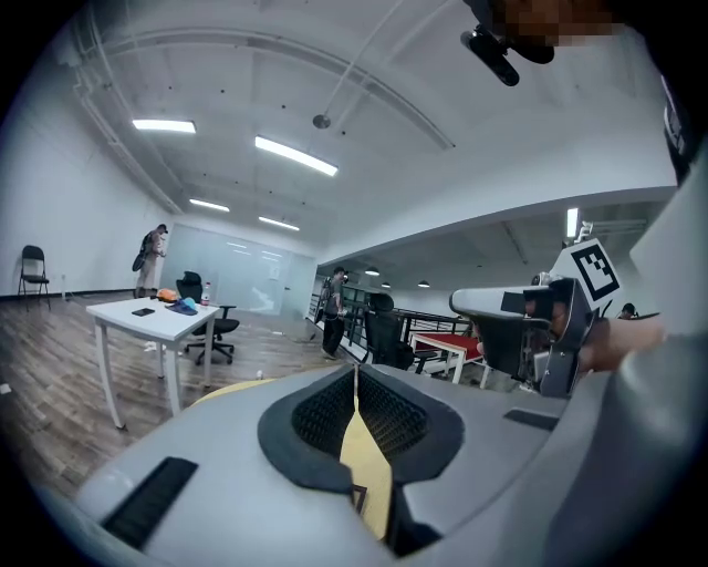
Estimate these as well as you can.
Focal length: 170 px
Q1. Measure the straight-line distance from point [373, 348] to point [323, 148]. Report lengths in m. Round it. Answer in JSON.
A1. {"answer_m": 3.47}

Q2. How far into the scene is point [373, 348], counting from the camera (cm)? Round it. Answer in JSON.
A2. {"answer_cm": 138}

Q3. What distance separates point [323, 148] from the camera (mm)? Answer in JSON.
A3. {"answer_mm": 2680}

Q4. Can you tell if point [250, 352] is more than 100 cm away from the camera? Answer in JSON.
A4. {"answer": true}

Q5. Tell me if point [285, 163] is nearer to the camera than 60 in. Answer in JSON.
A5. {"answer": false}

